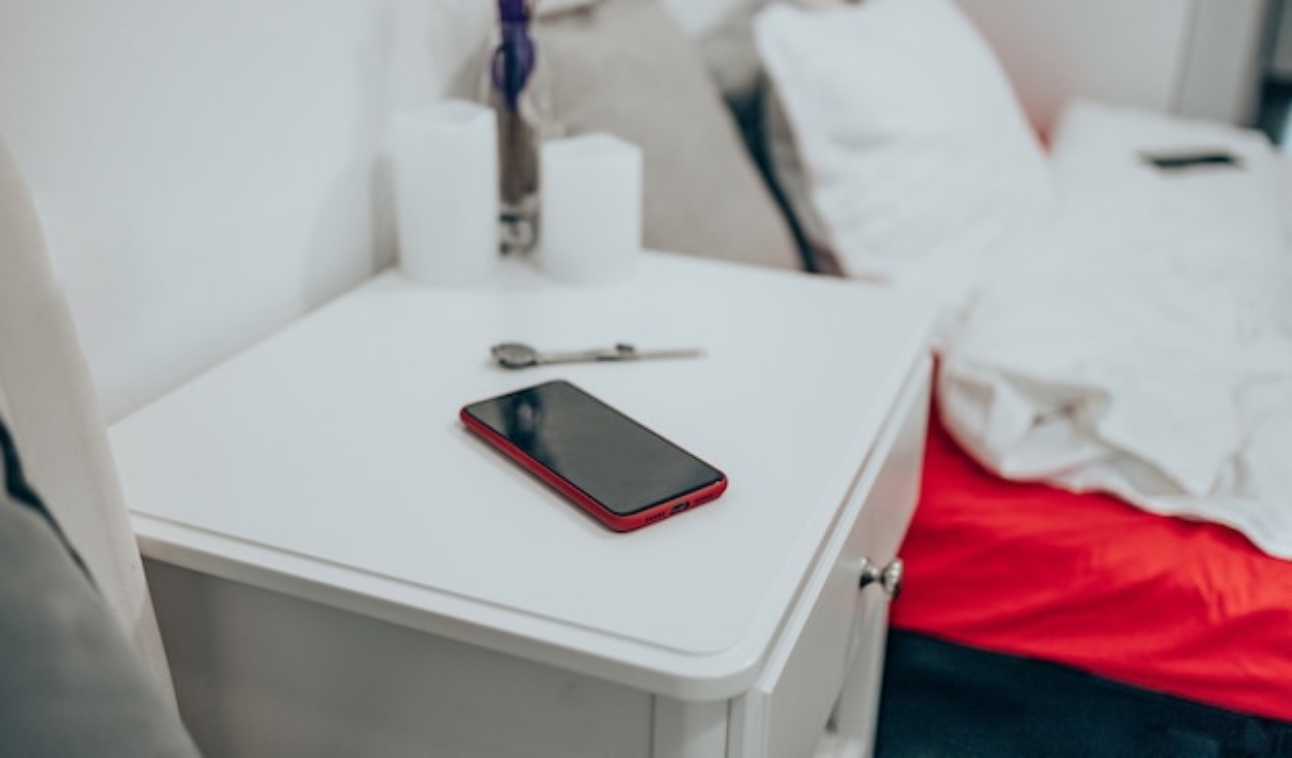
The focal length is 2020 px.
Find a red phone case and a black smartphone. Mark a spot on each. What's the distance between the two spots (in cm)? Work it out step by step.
Red phone case: at (589, 500), depth ≈ 116.2 cm
Black smartphone: at (595, 455), depth ≈ 120.8 cm
Gap across the image ≈ 2.5 cm
Depth gap = 120.8 − 116.2 = 4.6 cm
Distance = √(gap across the image² + depth gap²) = √(2.5² + 4.6²) = 5.2 cm
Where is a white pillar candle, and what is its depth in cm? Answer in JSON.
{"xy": [446, 191], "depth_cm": 148.7}
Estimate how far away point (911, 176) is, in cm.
189.8
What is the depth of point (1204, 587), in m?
1.453
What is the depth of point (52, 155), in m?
1.217
